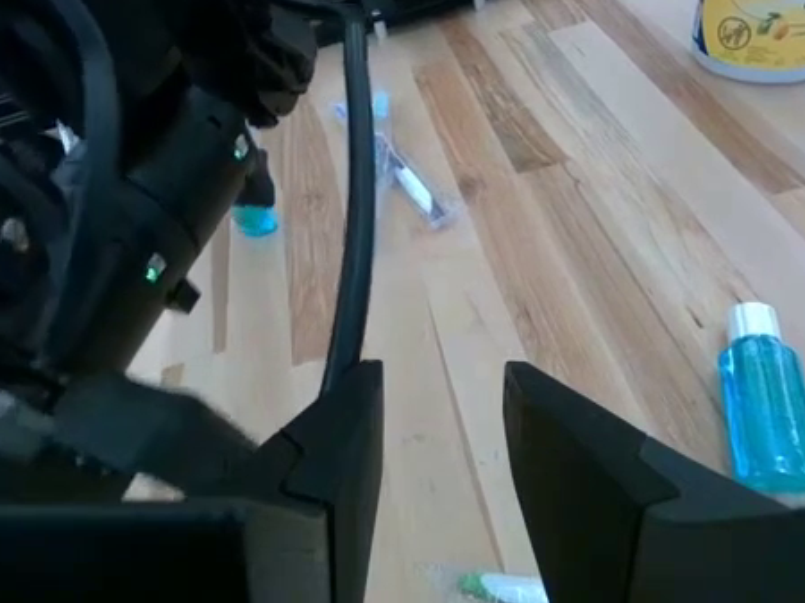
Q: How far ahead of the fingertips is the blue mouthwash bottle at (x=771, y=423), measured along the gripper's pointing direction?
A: Still 11.9 cm.
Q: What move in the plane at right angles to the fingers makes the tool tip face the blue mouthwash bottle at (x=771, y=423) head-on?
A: Shift 15.6 cm to the right and 8.8 cm down.
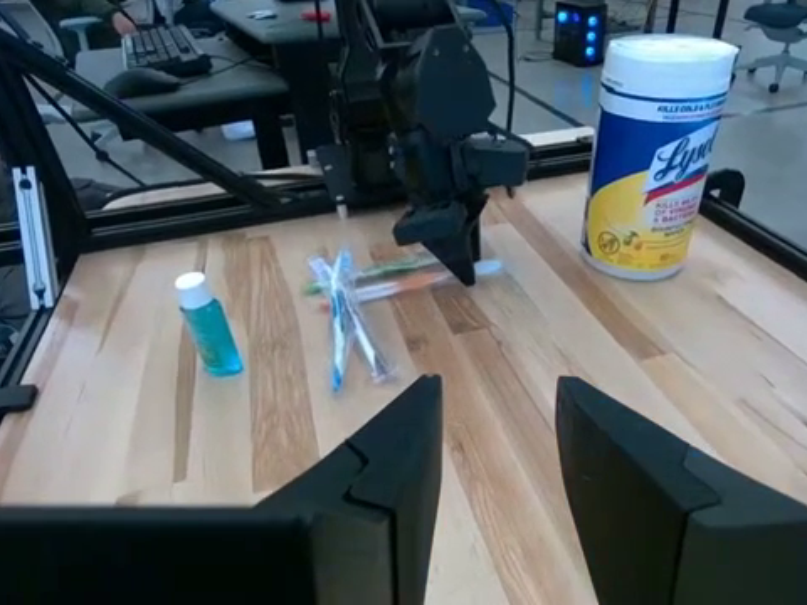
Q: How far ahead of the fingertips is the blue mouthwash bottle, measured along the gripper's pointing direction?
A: Still 29.5 cm.
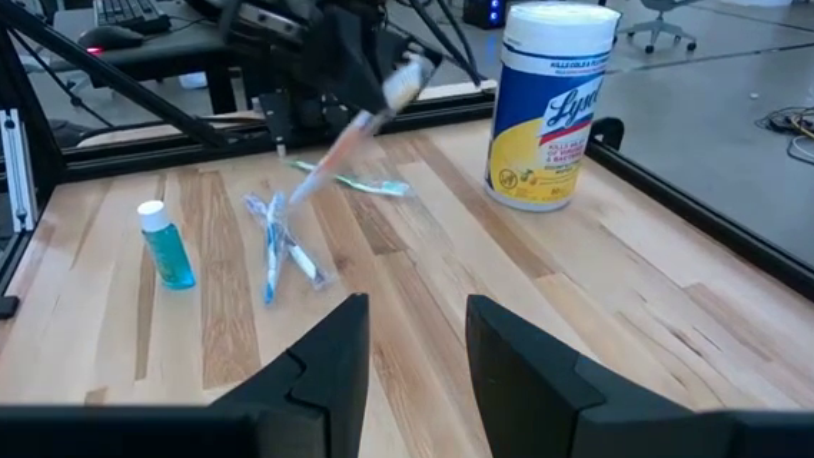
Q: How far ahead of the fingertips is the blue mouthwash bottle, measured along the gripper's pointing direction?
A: Still 29.6 cm.
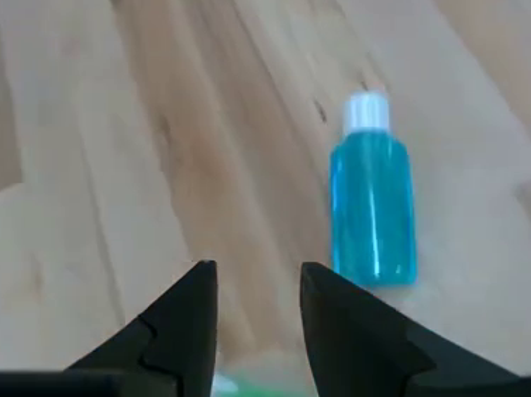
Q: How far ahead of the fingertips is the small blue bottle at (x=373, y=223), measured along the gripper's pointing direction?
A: Still 9.0 cm.
